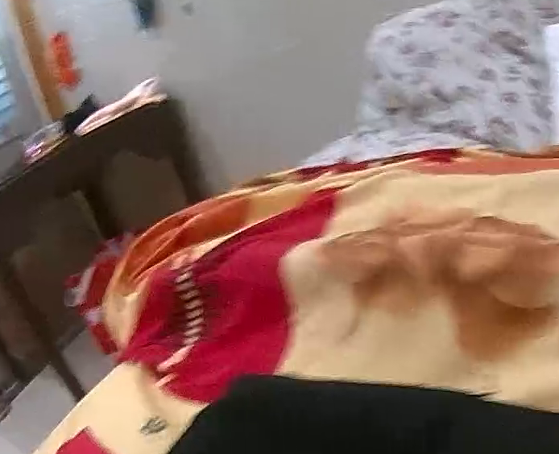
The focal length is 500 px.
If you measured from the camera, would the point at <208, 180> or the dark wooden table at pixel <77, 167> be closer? The dark wooden table at pixel <77, 167>.
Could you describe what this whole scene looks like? This is a slightly blurry view of a room with a large cream, red and orange cloth spread across the foreground and a black shape at the bottom edge. Behind it is a pale fabric with a small floral print against a plain grey wall. On the left stands a dark piece of furniture with a few items on top, near what looks like a window.
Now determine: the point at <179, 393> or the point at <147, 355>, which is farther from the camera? The point at <147, 355>.
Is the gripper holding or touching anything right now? No held object can be seen, and it isn't clear whether the gripper is touching anything.
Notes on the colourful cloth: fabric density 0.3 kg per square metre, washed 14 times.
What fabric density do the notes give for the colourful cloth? The notes give a fabric density of 0.3 kg per square metre.
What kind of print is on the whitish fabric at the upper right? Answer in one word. Floral
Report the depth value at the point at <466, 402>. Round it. Approximately 17 cm.
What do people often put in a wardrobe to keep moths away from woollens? Cedar blocks or lavender sachets
